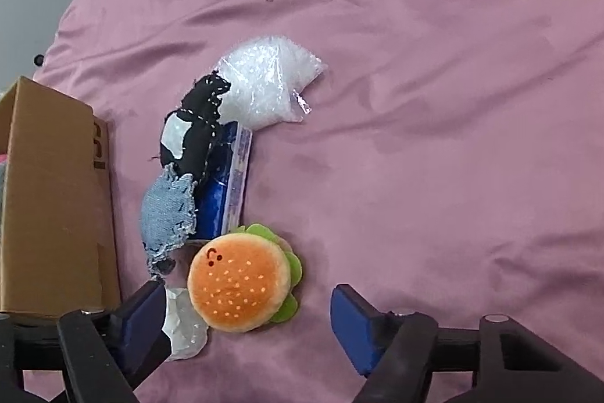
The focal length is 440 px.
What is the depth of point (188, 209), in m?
0.216
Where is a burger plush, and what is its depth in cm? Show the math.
Position in the image: (245, 274)
Endpoints: (232, 232), (257, 326)
Size in pixels = sqrt((257 - 232)**2 + (326 - 232)**2) = 97 px
Physical size ~ 4.7 cm
Depth = focal length * physical size / size in pixels = 440 * 4.7 / 97 = 21.3 cm
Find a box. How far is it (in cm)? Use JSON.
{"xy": [54, 260], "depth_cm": 25.1}
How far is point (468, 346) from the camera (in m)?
0.080
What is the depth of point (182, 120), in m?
0.234
